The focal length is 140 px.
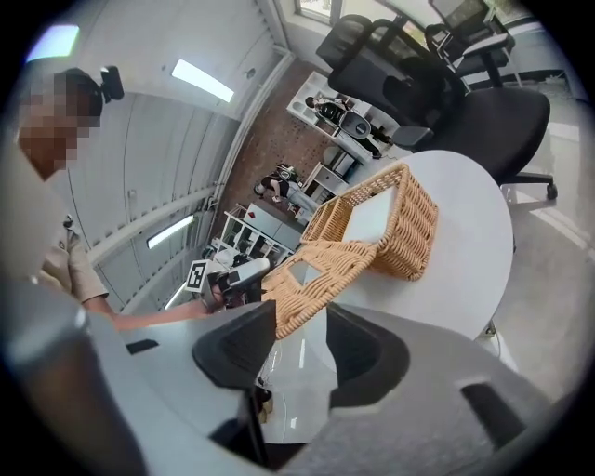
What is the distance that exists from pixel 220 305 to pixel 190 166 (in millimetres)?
3224

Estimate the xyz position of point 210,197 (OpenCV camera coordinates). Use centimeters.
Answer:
(-232.1, -99.2, 331.5)

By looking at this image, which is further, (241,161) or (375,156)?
(241,161)

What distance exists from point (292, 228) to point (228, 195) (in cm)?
205.3

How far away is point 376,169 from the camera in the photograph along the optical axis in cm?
185.7

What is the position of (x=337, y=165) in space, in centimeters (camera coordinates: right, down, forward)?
(79.2, -137.8, 258.9)

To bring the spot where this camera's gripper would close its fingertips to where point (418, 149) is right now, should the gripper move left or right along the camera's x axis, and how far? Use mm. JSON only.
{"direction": "right", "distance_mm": 342}

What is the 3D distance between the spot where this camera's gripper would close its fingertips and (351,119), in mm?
2404

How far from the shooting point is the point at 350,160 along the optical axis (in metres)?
2.703

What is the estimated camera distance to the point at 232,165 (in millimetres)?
3049

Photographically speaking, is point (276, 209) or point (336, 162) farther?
point (276, 209)

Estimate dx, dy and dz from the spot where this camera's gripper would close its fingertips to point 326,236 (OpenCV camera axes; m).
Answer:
(0.067, -0.050, 0.187)

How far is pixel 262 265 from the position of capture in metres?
0.217

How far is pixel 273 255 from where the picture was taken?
4.004 metres

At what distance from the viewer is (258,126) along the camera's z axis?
268.5 cm

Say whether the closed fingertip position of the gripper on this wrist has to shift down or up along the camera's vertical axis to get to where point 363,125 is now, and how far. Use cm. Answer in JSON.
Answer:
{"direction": "up", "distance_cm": 162.3}

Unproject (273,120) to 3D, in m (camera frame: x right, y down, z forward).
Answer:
(-0.542, -2.544, 2.594)

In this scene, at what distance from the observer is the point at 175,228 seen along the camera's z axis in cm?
227.9

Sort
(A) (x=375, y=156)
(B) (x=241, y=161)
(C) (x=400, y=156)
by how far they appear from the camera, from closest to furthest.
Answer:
1. (C) (x=400, y=156)
2. (A) (x=375, y=156)
3. (B) (x=241, y=161)

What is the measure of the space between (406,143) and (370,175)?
6.356 feet

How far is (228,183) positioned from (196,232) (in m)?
1.689

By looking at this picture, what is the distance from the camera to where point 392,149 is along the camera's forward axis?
167.3 centimetres

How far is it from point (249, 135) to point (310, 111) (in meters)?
1.479

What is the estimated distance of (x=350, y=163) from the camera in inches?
107.79

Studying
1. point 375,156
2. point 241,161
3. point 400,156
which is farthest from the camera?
point 241,161

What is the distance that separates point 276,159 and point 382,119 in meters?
2.422

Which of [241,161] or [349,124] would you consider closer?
[349,124]
